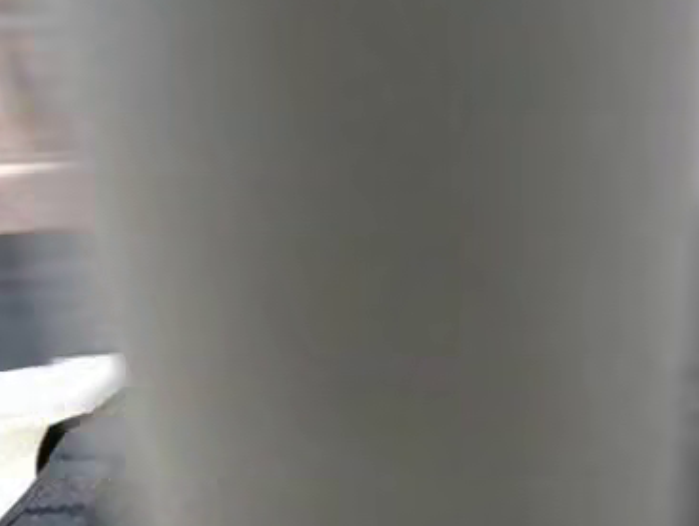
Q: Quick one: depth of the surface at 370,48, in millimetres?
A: It's about 51 mm away.
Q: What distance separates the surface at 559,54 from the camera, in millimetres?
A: 56 mm.
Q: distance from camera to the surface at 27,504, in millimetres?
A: Depth: 69 mm.
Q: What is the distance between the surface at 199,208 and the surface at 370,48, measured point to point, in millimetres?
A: roughly 17 mm
